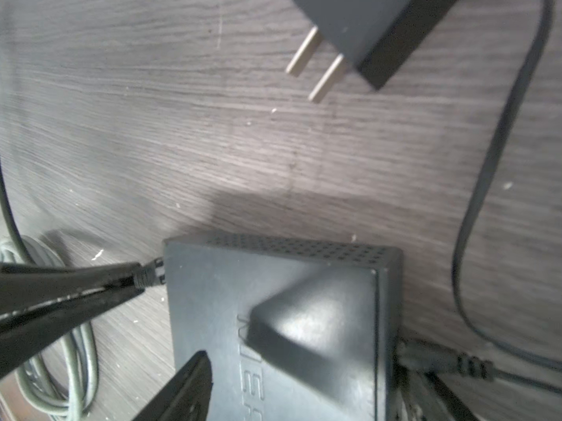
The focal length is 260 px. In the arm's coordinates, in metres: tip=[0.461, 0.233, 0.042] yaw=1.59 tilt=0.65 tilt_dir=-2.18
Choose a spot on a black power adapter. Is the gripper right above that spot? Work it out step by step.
Black power adapter: pixel (373, 17)
Going straight down, the gripper lands at: (302, 365)
Gap right in the picture ~ 0.026 m
Gap up in the picture ~ 0.100 m
Picture right, in the arm's axes = (cos(yaw), sin(yaw)) = (cos(1.59), sin(1.59)) = (-0.019, 1.000)
Picture up, in the arm's axes = (-sin(yaw), cos(yaw)) = (-1.000, -0.019)
Move = gap right * picture right + gap up * picture up = 0.026 * (-0.019, 1.000) + 0.100 * (-1.000, -0.019) = (-0.100, 0.024) m
Goal = tip + move = (0.461, 0.233) + (-0.100, 0.024) = (0.361, 0.257) m
Distance to move = sqrt((-0.100)**2 + 0.024**2) = 0.103 m
Lined up (within 0.02 m)? 0.103 >= 0.02, so no
